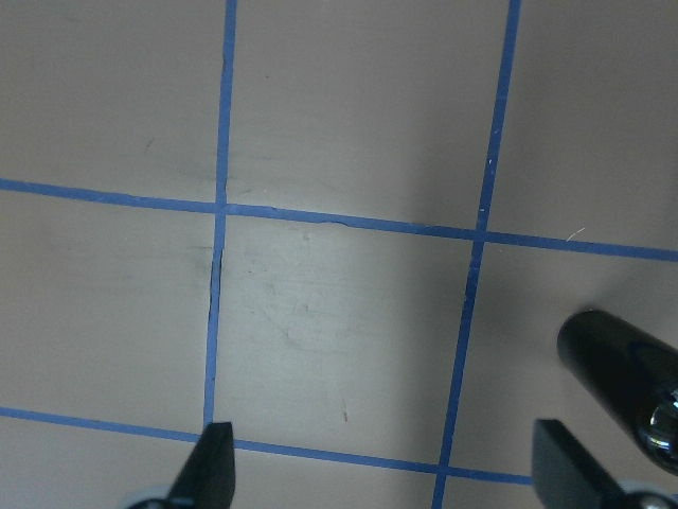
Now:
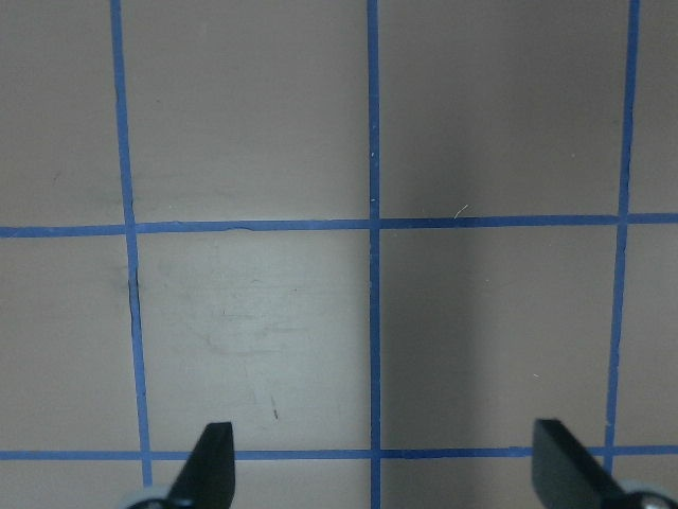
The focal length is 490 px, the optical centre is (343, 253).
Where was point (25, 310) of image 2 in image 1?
[102, 278]
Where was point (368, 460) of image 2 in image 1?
[433, 475]
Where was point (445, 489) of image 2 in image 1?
out of view
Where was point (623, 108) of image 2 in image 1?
out of view
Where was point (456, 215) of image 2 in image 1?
[569, 238]
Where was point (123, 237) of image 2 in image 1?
[212, 215]
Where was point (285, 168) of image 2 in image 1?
[393, 164]
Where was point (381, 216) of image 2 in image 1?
[489, 229]
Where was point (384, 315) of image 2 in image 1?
[474, 332]
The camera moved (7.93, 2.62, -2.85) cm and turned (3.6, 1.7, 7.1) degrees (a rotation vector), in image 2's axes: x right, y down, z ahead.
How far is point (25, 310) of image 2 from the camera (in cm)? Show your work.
In image 1: (102, 278)
Lens distortion: small
Corrected for the turn = (102, 278) rotated by (-3.6, -1.7, -7.1) degrees = (89, 341)
Shift in x = 89 − 25 = 64 px
Pixels from centre = 89 − 343 = -254 px
Depth = (focal length × move right − pixels from centre × move ahead) / shift = (490 × 7.93 − (-254) × (-2.85)) / 64 = (3885.7 − 723.9) / 64 = 3161.8 / 64 = 49.4 cm
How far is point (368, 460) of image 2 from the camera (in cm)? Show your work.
In image 1: (433, 475)
Lens distortion: small
Corrected for the turn = (433, 475) rotated by (-3.6, -1.7, -7.1) degrees = (450, 499)
Shift in x = 450 − 368 = 82 px
Pixels from centre = 450 − 343 = 107 px
Depth = (focal length × move right − pixels from centre × move ahead) / shift = (490 × 7.93 − 107 × (-2.85)) / 82 = (3885.7 − (-304.95)) / 82 = 4190.65 / 82 = 51.1 cm
